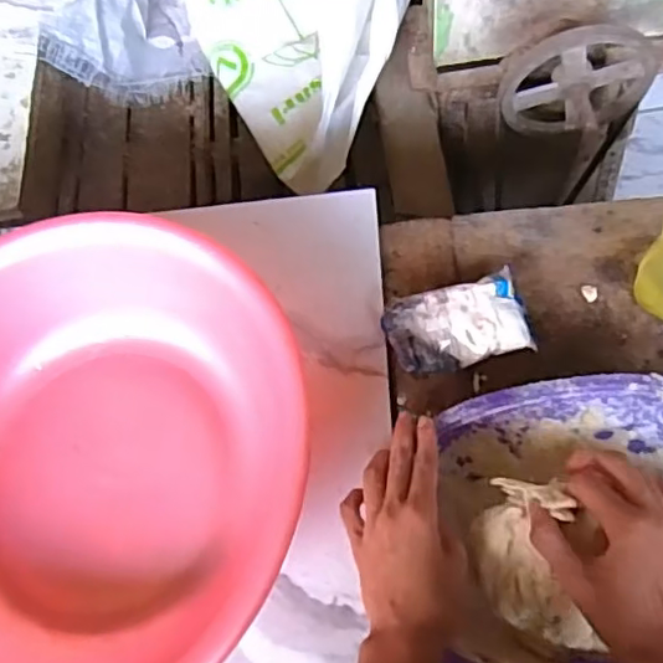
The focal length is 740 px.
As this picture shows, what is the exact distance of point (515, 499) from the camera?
55.6 cm

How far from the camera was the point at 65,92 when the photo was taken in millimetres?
1340

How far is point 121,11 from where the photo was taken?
4.362 feet

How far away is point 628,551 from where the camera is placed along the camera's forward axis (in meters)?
0.481

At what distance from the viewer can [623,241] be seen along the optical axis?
2.401 feet

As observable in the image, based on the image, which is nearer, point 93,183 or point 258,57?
point 258,57

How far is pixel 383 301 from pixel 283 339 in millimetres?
163

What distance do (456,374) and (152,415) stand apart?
11.44 inches

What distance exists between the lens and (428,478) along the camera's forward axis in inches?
22.59

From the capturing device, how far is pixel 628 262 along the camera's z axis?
722 mm

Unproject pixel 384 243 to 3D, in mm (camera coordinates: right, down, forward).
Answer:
(54, -90, 753)

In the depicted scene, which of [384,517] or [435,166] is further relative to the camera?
[435,166]

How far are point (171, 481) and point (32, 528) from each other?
12.6 cm

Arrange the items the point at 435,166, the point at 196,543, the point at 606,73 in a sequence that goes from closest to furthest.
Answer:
the point at 196,543 → the point at 606,73 → the point at 435,166

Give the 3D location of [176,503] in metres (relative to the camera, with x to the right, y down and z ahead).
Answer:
(-0.141, 0.154, 0.698)

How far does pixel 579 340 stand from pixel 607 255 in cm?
9.8

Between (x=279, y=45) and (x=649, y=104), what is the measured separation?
1.012m

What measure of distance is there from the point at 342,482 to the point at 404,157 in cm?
54.7

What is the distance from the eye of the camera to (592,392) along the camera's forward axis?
0.613 m

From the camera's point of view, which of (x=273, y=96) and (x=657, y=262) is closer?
(x=657, y=262)

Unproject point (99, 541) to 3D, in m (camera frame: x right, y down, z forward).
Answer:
(-0.207, 0.186, 0.688)

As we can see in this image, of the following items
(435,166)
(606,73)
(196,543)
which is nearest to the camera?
(196,543)

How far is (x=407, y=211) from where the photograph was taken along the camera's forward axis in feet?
3.528
